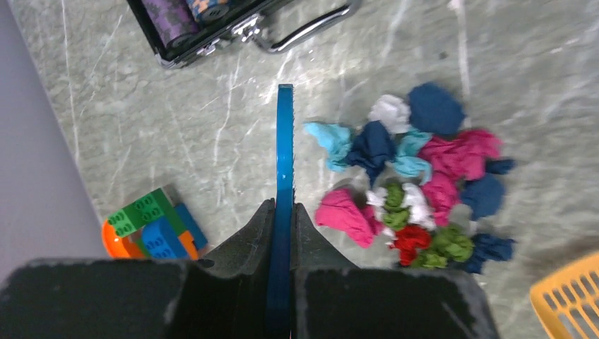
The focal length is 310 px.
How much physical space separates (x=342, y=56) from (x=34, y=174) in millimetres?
443

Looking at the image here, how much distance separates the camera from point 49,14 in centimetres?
37.1

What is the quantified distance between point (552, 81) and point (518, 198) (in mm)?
109

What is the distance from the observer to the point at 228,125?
352 mm

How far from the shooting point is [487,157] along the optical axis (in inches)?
11.28

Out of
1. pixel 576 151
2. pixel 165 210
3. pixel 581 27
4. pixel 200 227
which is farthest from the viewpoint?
pixel 200 227

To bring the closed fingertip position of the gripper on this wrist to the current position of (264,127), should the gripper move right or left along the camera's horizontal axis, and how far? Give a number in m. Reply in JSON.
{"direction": "left", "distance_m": 0.032}

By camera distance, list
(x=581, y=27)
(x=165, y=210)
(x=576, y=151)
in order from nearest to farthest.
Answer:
(x=581, y=27) < (x=576, y=151) < (x=165, y=210)

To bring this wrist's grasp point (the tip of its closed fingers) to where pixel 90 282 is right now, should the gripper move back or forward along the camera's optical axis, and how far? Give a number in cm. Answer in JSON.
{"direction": "back", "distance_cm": 11.5}

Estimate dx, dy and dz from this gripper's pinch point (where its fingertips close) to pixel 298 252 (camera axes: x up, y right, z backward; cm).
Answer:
(-0.5, 0.6, 6.5)

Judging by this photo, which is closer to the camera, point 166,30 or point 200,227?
point 166,30

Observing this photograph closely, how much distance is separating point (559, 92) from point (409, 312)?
32.0cm

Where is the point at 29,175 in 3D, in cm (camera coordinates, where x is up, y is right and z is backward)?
(-0.6, -36.9, -41.3)

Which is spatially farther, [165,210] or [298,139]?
[165,210]

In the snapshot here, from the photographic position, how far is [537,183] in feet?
0.932

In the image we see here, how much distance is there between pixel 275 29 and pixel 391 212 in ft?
0.715

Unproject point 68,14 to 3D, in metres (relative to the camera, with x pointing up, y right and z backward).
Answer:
(0.189, -0.278, -0.364)

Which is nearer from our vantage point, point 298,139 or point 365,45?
point 365,45

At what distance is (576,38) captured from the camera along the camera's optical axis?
9.63 inches

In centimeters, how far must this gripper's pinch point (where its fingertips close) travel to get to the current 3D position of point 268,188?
21.7

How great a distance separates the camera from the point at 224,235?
0.404 m

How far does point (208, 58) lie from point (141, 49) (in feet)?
0.285

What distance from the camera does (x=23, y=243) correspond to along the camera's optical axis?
40.1 centimetres

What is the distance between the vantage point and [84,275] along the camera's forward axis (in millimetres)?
35

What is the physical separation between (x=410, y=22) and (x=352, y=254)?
0.251 m

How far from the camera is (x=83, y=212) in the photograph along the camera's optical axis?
1.556 feet

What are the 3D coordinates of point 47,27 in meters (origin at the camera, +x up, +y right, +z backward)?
(0.180, -0.314, -0.377)
